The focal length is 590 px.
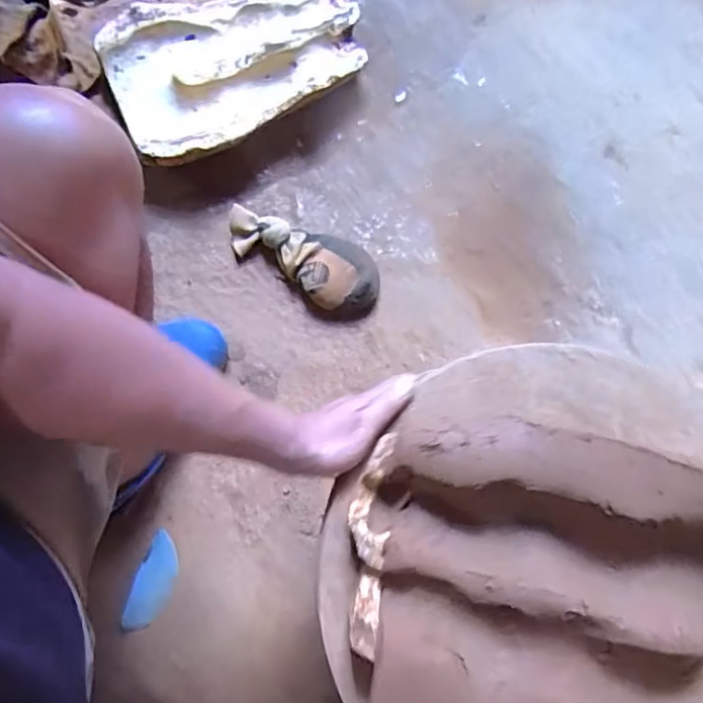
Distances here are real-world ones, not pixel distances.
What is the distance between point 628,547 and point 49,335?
0.448m

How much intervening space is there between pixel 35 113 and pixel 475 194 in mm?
629

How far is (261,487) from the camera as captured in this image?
2.486ft

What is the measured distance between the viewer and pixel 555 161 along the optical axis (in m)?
0.862

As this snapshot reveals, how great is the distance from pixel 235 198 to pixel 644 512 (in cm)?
62.7

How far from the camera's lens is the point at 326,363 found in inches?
31.55

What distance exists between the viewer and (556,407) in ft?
1.731

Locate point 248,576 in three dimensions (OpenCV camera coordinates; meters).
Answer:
(-0.135, 0.288, 0.757)

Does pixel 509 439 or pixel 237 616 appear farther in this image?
pixel 237 616

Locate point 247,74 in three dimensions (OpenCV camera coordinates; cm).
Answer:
(-14.7, -38.6, 80.6)

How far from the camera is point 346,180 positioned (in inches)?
33.10

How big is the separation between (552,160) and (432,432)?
56.8 centimetres

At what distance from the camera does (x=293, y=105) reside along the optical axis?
31.00 inches

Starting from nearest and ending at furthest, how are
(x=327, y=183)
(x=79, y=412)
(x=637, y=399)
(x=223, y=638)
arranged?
(x=79, y=412) → (x=637, y=399) → (x=223, y=638) → (x=327, y=183)

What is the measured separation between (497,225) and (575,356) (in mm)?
352

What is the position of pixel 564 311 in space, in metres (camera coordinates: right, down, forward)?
(0.294, -0.057, 0.844)

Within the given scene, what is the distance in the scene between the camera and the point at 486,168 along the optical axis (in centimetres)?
85.5

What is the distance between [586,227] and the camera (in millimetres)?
861

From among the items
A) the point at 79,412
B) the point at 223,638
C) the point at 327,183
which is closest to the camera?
the point at 79,412

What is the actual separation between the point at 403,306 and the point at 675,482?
17.34 inches

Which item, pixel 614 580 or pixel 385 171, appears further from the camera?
pixel 385 171

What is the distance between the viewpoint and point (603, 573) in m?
0.474
